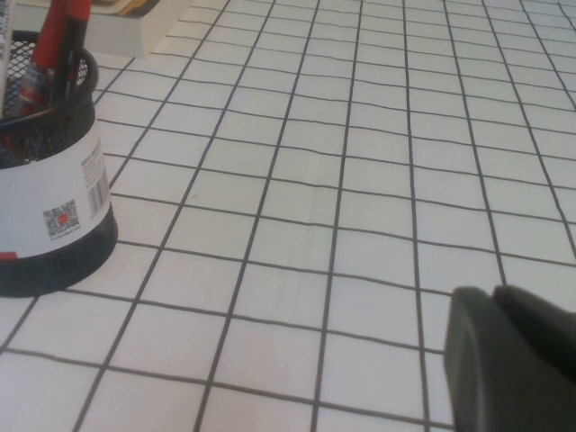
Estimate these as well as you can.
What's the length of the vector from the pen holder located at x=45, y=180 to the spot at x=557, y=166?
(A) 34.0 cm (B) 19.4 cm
A
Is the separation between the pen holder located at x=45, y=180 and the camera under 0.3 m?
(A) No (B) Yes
B
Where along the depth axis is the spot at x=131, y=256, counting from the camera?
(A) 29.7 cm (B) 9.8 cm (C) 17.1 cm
A
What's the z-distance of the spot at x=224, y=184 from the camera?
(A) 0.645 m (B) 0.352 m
B
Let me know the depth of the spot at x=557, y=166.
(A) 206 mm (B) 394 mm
B
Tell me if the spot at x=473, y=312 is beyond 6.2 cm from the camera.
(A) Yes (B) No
A
